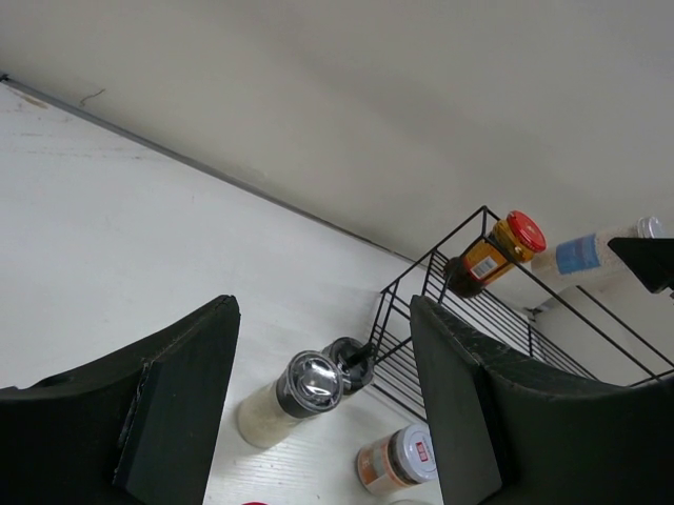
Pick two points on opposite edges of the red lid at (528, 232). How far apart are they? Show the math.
Actual size: about 6.3 cm
Endpoints: (509, 213), (544, 248)
Size in pixels = sqrt((544 - 509)^2 + (248 - 213)^2) = 49 px
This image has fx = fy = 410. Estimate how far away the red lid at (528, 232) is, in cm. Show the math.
Depth = focal length * actual size / size in pixels = 410 * 6.3 / 49 = 52.7 cm
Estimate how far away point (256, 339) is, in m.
0.536
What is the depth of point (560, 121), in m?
0.645
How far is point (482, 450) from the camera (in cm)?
7.5
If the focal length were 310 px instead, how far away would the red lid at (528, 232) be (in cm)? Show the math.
Depth = focal length * actual size / size in pixels = 310 * 6.3 / 49 = 39.9 cm
